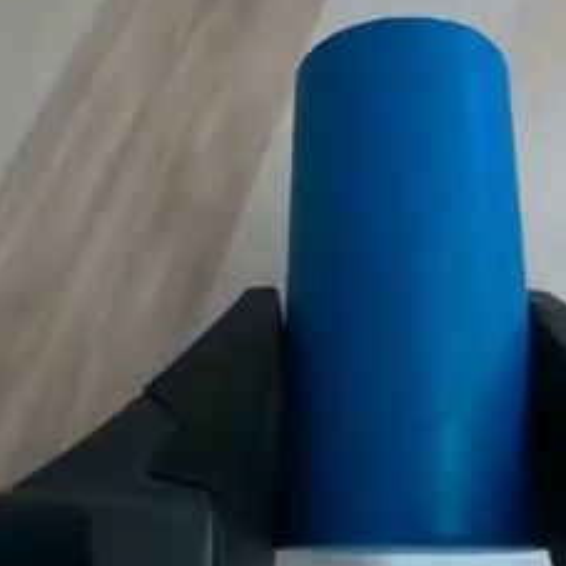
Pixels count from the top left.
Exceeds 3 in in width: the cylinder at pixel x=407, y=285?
no
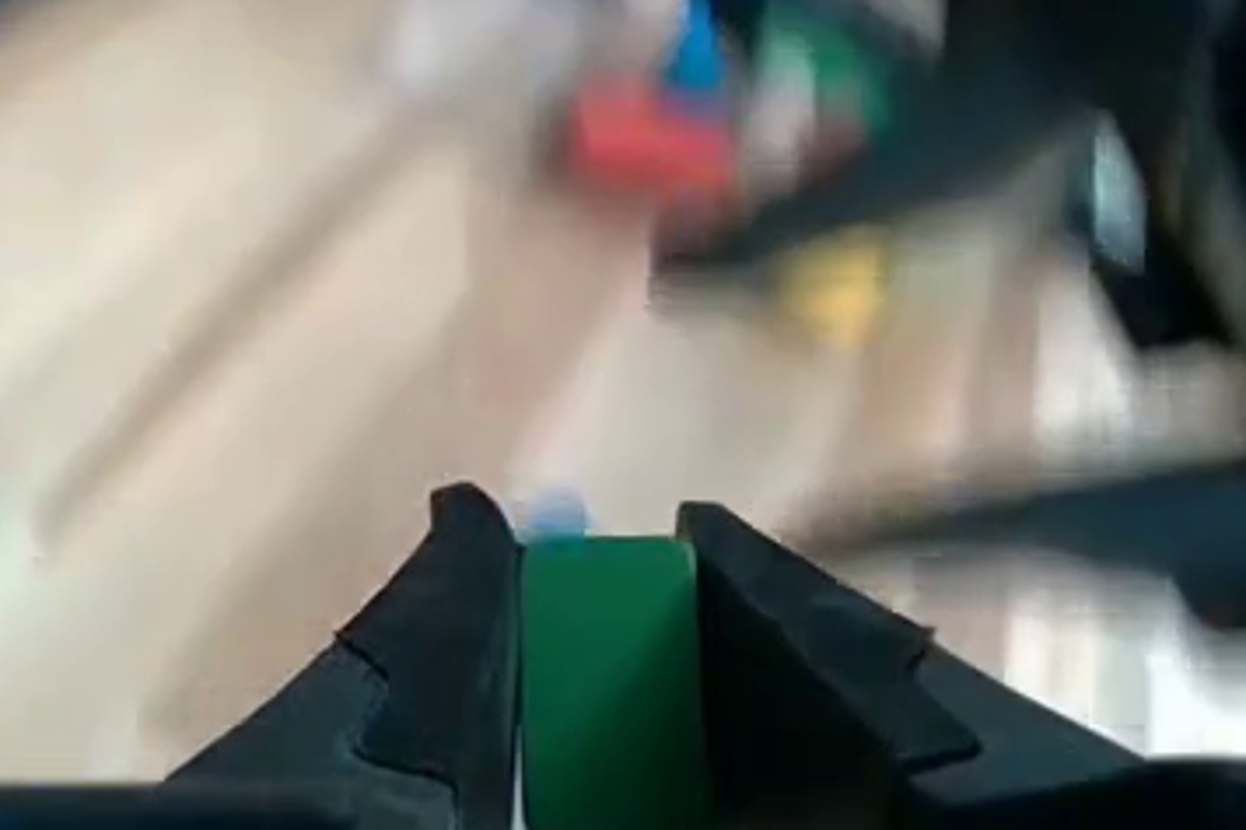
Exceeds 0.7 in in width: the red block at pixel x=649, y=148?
yes
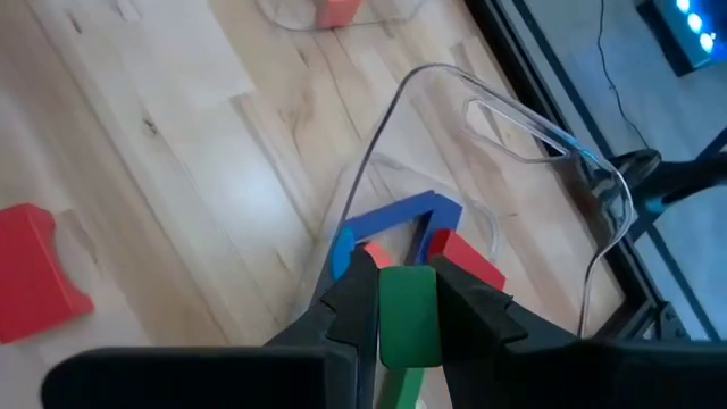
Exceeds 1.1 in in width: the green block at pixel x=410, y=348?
no
